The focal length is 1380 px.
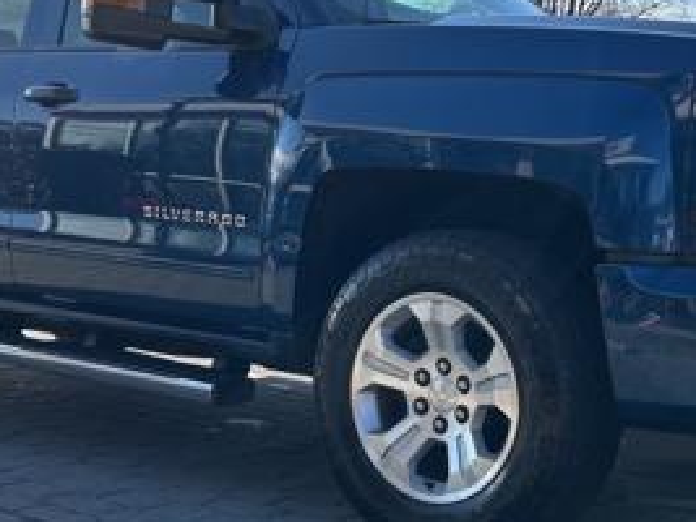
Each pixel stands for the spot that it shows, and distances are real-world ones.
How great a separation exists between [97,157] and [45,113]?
1.12 ft

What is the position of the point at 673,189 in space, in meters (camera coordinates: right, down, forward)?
(0.83, -0.18, 3.50)

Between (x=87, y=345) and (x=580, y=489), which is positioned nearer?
(x=580, y=489)

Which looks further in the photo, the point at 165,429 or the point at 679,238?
the point at 165,429

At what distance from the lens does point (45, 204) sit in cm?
506

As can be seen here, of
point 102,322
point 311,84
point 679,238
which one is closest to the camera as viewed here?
point 679,238

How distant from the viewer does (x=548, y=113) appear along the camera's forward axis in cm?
372

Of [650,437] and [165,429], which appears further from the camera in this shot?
[165,429]

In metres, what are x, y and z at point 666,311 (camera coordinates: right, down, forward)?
(0.81, 0.13, 3.50)

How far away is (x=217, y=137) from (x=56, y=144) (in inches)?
31.3

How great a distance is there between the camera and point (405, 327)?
4078mm

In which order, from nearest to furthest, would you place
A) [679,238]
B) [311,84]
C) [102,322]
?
[679,238]
[311,84]
[102,322]

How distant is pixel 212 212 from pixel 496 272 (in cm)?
114

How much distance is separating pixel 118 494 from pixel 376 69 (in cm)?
172

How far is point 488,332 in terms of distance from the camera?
3.87m

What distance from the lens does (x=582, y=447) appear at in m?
3.72

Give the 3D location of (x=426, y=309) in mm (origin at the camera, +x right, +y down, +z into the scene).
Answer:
(225, 139, 3967)

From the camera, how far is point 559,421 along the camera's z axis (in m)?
3.68

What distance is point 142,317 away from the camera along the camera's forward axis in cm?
484

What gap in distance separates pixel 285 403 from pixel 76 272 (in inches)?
70.3

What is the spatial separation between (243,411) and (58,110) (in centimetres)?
187

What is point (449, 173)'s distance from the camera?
399cm

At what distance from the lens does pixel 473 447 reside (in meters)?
3.92
